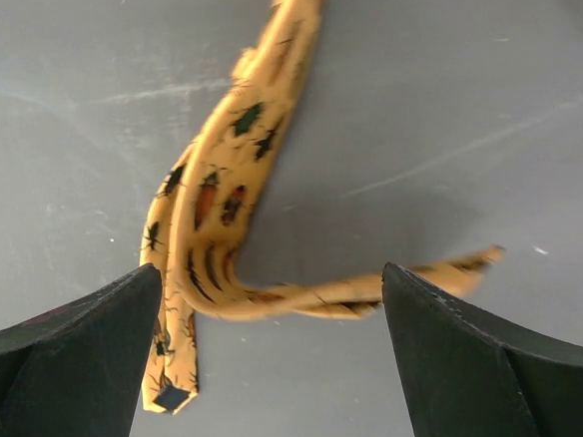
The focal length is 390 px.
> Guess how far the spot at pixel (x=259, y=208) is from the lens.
It's 21.5 cm away.
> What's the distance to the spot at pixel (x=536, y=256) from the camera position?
Estimated at 22.6 cm.
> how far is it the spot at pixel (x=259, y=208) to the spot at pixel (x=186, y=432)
About 16.1 cm.
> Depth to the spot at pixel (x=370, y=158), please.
20.9 cm or so.
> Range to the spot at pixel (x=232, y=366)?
It's about 24.2 cm away.
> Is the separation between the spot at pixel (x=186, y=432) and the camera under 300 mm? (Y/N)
Y
